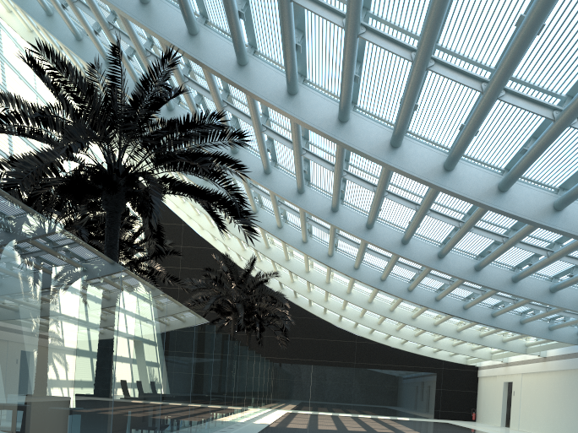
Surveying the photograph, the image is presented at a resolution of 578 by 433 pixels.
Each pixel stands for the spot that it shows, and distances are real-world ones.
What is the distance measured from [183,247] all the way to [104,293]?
117ft

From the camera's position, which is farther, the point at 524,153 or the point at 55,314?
the point at 524,153

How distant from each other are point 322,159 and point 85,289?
28.2 feet

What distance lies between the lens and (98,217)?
19387mm

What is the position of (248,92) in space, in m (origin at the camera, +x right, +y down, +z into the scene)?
(-0.66, -1.99, 13.04)

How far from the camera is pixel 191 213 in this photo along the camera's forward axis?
124 feet

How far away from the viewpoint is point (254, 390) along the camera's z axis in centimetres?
2943

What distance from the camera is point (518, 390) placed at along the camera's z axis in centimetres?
3299

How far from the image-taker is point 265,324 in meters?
39.5

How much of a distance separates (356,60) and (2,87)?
1842cm

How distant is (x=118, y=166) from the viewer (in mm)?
13017

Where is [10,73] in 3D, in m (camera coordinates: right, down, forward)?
(-9.39, -4.67, 26.92)

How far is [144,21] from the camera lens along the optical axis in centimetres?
1332

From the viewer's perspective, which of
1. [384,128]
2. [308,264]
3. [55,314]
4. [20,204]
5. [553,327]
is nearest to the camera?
[20,204]

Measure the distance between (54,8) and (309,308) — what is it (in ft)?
83.6

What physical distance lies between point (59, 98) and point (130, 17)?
71.2 inches

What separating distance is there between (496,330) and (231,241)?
1504cm

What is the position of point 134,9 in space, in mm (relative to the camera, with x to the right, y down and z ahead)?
(-2540, -3314, 13371)

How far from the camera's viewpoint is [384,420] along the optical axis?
34902 millimetres

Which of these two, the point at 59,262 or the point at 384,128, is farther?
the point at 384,128

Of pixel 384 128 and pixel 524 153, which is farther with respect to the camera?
pixel 384 128

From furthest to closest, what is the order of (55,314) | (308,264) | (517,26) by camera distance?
(308,264) → (517,26) → (55,314)

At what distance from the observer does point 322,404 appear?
1590 inches
